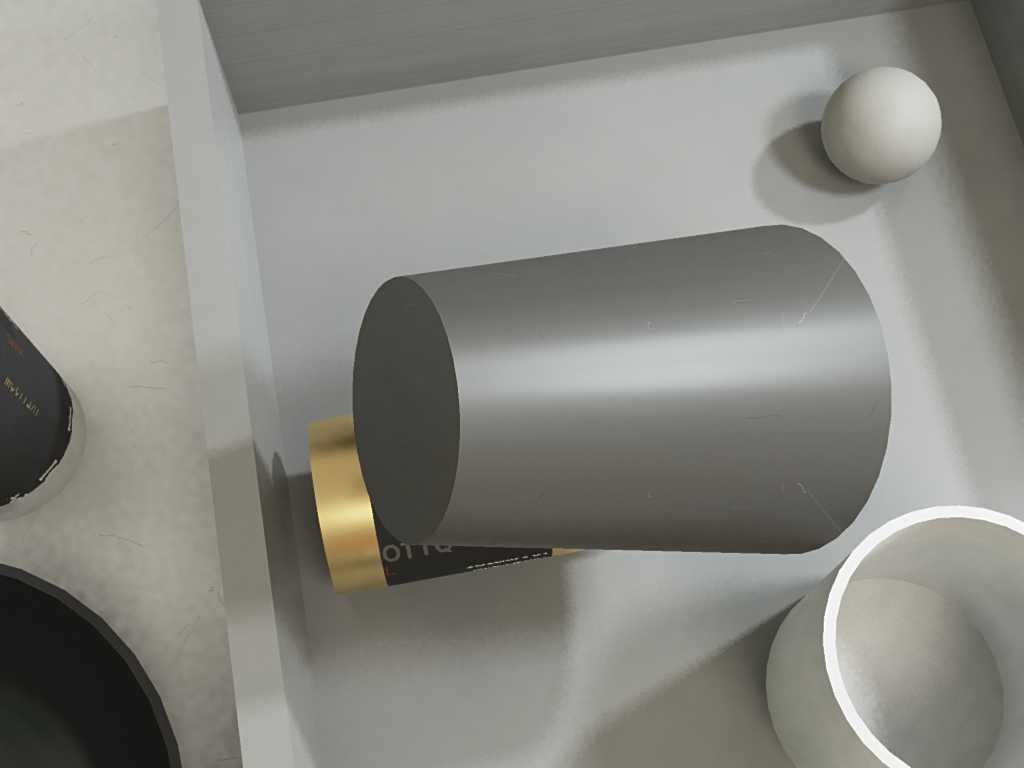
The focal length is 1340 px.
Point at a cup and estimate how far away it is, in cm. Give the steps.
Pixel: (627, 398)
Edges: (352, 389), (891, 389)
Size in the image = 891 - 352 = 539 px
True size ≈ 13.1 cm
Depth = focal length * true size / size in the image = 1340 * 13.1 / 539 = 32.6 cm
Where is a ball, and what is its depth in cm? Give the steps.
Pixel: (881, 125)
Edges: (821, 125), (940, 125)
Size in the image = 940 - 821 = 119 px
True size ≈ 3.9 cm
Depth = focal length * true size / size in the image = 1340 * 3.9 / 119 = 43.9 cm
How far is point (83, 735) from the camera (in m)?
0.40
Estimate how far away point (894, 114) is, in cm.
44.1
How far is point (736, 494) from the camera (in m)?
0.32
